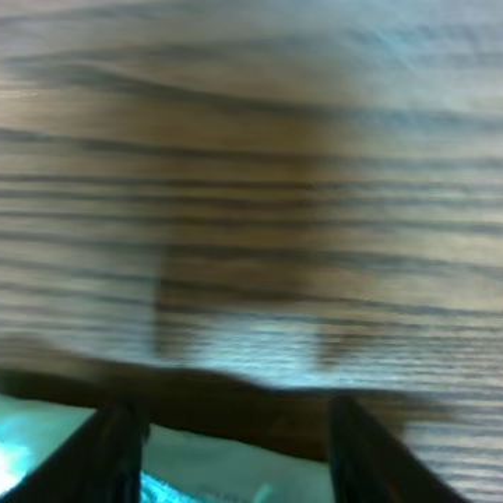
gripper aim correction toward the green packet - Left: 11 millimeters; down: 25 millimeters
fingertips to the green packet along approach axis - 7 millimeters
